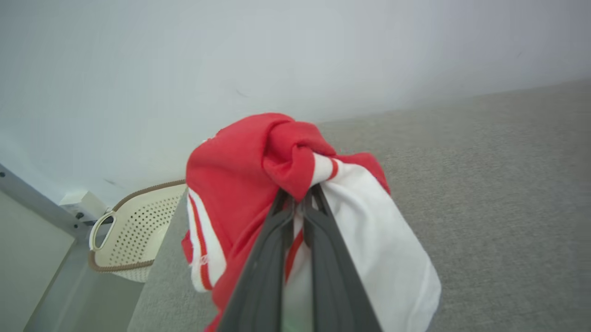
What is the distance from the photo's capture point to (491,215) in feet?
0.530

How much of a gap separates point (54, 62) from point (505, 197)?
627 millimetres

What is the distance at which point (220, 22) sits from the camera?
0.341 meters

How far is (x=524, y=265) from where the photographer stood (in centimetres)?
13.4

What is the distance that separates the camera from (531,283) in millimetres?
127

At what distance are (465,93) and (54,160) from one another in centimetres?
86.4

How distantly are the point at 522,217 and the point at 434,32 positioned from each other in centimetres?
36.3

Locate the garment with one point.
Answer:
[296,171]

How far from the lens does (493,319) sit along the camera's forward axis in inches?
4.69

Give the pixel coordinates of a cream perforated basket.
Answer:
[134, 235]

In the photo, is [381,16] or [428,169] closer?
[428,169]

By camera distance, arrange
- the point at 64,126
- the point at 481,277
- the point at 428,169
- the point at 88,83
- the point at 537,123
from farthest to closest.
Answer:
the point at 64,126, the point at 88,83, the point at 537,123, the point at 428,169, the point at 481,277

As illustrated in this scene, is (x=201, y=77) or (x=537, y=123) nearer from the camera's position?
(x=537, y=123)

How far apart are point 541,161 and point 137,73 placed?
0.548 metres

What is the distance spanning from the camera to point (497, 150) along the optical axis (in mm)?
211

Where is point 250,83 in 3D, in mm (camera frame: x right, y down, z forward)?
(-81, -168, 400)

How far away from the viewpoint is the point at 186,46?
35.6 centimetres

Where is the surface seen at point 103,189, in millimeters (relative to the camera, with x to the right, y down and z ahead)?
(-441, 29, 496)

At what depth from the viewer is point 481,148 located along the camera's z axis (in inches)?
8.53
